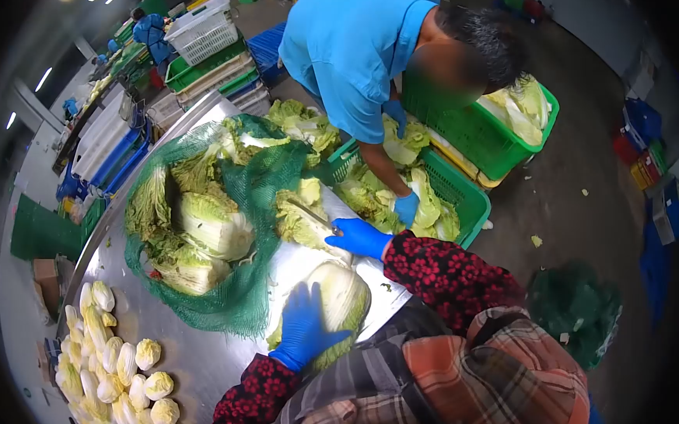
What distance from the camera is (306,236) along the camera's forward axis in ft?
1.702

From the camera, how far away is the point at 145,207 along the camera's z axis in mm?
429

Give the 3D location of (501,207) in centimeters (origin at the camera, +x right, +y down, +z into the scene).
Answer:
(106.9, -2.7, 131.3)

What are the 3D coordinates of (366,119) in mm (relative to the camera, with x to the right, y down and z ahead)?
(67, -227, 554)

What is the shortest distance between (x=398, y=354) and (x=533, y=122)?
804mm

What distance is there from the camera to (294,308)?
16.26 inches

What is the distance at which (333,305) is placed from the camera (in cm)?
41.4

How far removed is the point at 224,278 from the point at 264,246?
13.6 centimetres

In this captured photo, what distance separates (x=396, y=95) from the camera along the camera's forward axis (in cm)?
80.3

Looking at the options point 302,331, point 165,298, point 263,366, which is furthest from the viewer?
point 165,298

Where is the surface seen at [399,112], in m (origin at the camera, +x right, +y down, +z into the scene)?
(0.225, -0.368, 0.815)

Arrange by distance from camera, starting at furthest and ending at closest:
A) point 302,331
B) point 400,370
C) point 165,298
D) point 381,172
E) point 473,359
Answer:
point 381,172 > point 165,298 > point 302,331 > point 400,370 > point 473,359

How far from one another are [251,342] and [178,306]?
0.209 meters

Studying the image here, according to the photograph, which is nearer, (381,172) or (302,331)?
(302,331)

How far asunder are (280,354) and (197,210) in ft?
1.334

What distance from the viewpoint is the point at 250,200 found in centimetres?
56.2

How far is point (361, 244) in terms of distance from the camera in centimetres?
43.3

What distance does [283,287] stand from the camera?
0.571 metres

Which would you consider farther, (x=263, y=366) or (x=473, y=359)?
(x=263, y=366)

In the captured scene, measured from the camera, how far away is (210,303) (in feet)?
1.487

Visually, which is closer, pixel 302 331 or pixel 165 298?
pixel 302 331

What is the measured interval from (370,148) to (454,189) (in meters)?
0.471

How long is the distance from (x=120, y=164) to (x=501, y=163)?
2.128 meters
